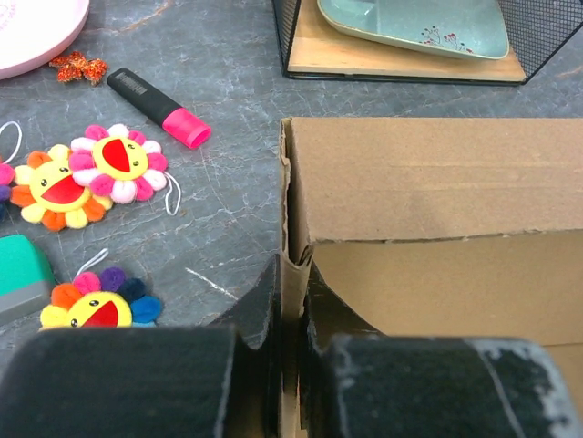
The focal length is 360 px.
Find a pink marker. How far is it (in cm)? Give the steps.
Location: (168, 114)
Opposite edges: (150, 118), (167, 95)
Apparent size = sqrt((167 - 150)**2 + (118 - 95)**2) = 29 px
Physical size ~ 2.5 cm
Distance from the camera = focal length * physical size / apparent size = 360 * 2.5 / 29 = 31.0 cm
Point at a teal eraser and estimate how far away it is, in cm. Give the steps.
Location: (27, 278)
Opposite edges: (27, 239), (27, 314)
Apparent size = 314 - 239 = 75 px
Physical size ~ 5.0 cm
Distance from the camera = focal length * physical size / apparent size = 360 * 5.0 / 75 = 24.0 cm
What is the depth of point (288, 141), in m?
0.122
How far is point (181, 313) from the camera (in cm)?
25.7
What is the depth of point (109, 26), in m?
0.356
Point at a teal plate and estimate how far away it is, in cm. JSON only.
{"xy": [446, 27], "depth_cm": 40.9}
